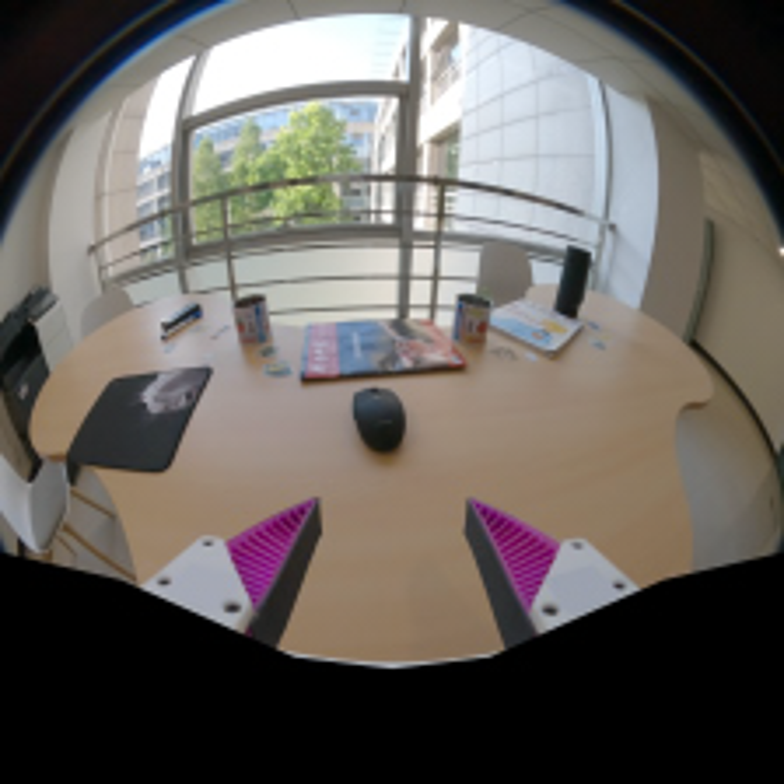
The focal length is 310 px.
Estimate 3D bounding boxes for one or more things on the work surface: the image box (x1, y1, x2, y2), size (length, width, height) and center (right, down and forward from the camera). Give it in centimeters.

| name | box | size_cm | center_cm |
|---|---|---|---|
| black computer mouse | [354, 388, 406, 452] | [7.8, 6.3, 4.0] | [-1.6, 3.4, 37.7] |

